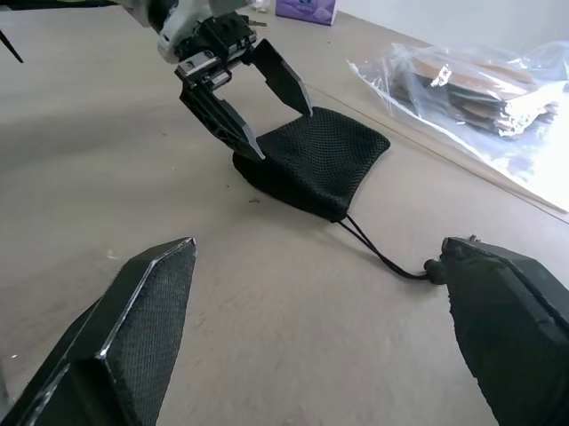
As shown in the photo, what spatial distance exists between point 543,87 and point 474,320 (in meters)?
0.43

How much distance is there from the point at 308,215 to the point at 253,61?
5.26 inches

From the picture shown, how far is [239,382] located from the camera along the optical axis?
0.17 meters

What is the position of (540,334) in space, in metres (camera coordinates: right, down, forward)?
(0.045, 0.021, 0.061)

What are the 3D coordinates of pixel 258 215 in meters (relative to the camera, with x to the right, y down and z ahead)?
(-0.016, 0.002, 0.262)

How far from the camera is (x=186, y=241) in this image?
9.5 centimetres

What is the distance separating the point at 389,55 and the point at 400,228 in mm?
238

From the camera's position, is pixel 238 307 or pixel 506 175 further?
pixel 506 175

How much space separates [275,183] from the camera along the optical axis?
0.28 m

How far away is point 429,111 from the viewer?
1.362 ft

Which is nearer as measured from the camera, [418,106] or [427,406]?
[427,406]

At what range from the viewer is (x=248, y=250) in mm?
235

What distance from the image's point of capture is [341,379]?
0.599ft

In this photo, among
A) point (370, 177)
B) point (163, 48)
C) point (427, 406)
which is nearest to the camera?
point (427, 406)

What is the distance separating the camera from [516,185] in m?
0.35

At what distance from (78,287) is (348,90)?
0.37m

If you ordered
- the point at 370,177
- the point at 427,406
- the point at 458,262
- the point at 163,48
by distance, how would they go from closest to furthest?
1. the point at 458,262
2. the point at 427,406
3. the point at 163,48
4. the point at 370,177

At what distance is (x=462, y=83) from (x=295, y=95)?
8.98 inches

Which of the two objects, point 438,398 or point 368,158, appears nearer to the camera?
point 438,398

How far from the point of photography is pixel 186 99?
0.26m

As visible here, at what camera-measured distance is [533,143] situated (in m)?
0.40

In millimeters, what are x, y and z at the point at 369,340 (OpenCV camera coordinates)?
(52, 75, 203)

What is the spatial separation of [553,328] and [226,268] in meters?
0.18
